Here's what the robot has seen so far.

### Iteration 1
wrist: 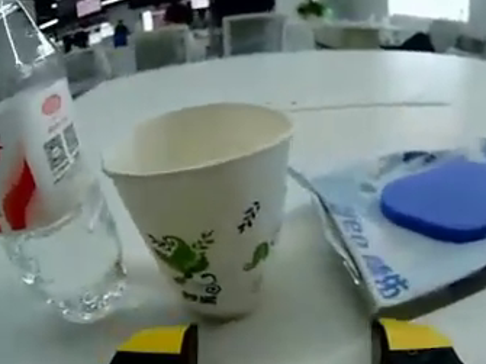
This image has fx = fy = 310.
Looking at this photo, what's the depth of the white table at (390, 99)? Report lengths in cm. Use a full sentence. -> The photo places the white table at (390, 99) at a depth of 39.4 centimetres.

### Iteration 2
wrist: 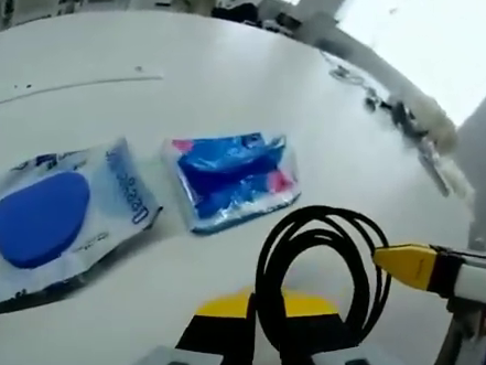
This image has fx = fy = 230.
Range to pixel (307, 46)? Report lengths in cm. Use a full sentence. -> The range from the camera to pixel (307, 46) is 101.4 centimetres.
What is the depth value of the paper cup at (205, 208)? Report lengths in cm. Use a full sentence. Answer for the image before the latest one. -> The paper cup at (205, 208) sits 9.6 centimetres from the camera.
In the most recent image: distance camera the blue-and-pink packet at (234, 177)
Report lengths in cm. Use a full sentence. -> The range from the camera to the blue-and-pink packet at (234, 177) is 22.9 centimetres.
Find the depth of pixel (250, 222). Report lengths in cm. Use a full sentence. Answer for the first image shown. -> The camera's distance to pixel (250, 222) comes out to 10.6 centimetres.
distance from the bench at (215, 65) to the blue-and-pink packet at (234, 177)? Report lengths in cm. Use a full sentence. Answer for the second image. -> From the bench at (215, 65) to the blue-and-pink packet at (234, 177) it is 31.6 centimetres.
